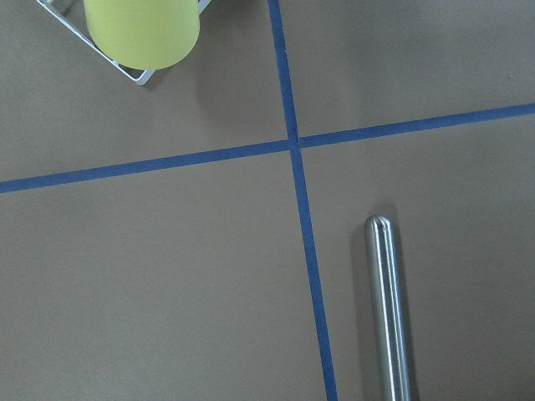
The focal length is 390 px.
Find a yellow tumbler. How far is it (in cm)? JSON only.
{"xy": [144, 33], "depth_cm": 23.3}
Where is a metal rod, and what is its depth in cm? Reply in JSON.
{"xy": [381, 261], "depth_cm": 33.9}
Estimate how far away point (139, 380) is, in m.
0.35
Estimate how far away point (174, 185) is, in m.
0.35
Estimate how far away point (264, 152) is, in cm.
35.1
